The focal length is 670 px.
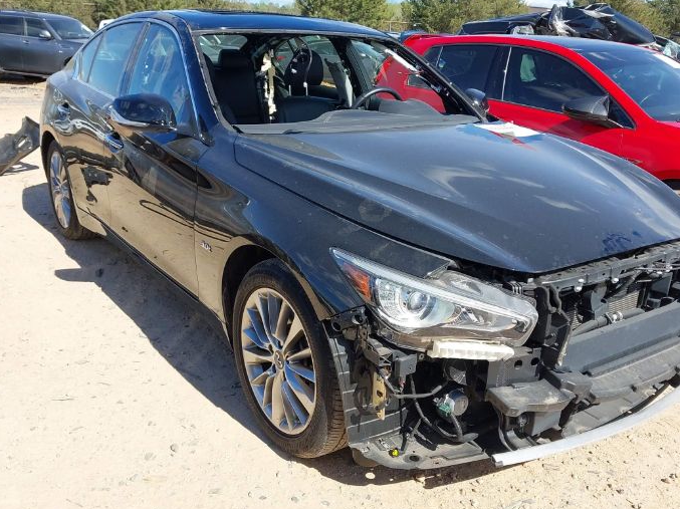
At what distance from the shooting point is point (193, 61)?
337cm

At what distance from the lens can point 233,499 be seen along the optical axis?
2557 millimetres

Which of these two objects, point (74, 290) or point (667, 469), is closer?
point (667, 469)

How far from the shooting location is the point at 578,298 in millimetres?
2444

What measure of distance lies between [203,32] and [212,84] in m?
0.39

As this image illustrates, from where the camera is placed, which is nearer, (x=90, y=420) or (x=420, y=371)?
(x=420, y=371)

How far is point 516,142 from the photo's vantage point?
11.1 ft

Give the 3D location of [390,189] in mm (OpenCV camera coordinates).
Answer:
(195, -253, 2596)

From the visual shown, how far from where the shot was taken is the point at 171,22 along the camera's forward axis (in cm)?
369

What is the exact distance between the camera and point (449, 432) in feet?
7.57

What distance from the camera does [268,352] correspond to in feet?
9.17

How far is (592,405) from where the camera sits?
94.1 inches

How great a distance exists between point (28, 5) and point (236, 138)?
38737 millimetres

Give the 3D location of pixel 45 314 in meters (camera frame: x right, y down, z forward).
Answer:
(-1.82, 0.37, 4.15)

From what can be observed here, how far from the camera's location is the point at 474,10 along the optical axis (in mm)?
37795

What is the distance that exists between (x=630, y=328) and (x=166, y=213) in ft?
7.29

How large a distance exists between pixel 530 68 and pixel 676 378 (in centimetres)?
373

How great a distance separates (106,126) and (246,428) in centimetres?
213

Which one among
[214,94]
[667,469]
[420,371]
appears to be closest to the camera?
[420,371]

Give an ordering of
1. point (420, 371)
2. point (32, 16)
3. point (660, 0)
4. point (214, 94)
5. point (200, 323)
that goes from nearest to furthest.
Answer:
1. point (420, 371)
2. point (214, 94)
3. point (200, 323)
4. point (32, 16)
5. point (660, 0)

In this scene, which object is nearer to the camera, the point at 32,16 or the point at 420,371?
the point at 420,371

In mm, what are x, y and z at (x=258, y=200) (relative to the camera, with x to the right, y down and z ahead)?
(-328, -218, 2708)

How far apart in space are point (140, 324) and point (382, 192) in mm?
2140
